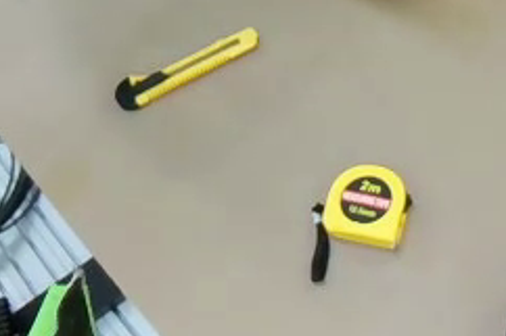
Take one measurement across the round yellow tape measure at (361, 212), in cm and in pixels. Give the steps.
True span ≈ 7.6 cm
Opposite edges: (316, 234), (406, 191)
Apparent span = √((406 − 316)² + (234 − 191)²) = 100 px
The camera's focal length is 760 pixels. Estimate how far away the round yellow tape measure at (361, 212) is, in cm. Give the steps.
Distance = focal length × true span ÷ apparent span = 760 × 7.6 ÷ 100 = 57.8 cm
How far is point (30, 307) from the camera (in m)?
0.755
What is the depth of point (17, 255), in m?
0.815
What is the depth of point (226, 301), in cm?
55.5
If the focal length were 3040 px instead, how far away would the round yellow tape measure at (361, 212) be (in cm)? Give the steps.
Distance = focal length × true span ÷ apparent span = 3040 × 7.6 ÷ 100 = 231.0 cm
